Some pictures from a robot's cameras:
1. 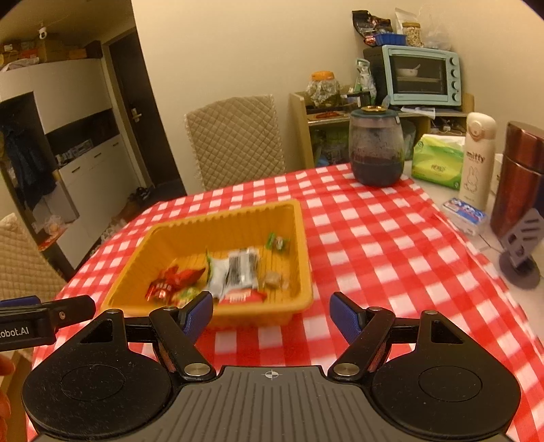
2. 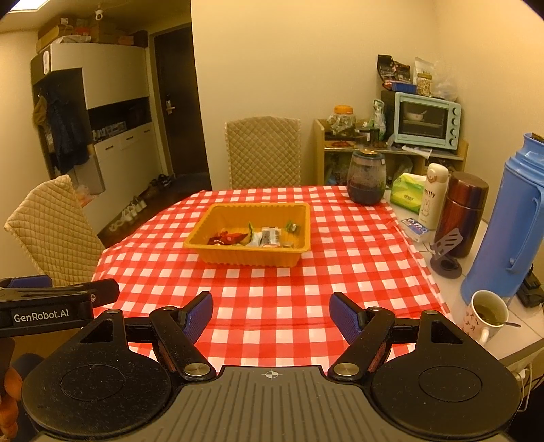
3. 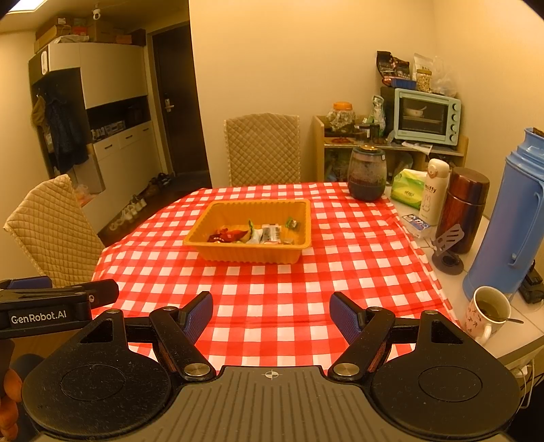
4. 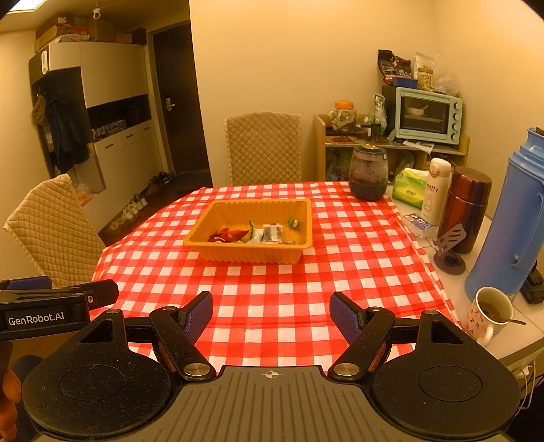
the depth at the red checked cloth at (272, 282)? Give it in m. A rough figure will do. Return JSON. {"value_m": 0.51}
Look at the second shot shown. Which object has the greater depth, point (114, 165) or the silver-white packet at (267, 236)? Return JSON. {"value": "point (114, 165)"}
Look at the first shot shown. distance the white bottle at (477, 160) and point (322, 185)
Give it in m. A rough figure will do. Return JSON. {"value_m": 0.35}
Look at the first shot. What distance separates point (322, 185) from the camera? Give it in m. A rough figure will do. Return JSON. {"value_m": 0.57}
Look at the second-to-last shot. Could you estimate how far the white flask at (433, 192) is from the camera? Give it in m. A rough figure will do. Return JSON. {"value_m": 0.59}
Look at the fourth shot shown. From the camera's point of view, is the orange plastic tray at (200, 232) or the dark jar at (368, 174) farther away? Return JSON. {"value": "dark jar"}
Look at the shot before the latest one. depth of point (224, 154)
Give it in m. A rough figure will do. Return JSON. {"value_m": 1.67}
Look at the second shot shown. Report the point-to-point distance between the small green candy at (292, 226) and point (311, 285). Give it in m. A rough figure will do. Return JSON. {"value_m": 0.21}
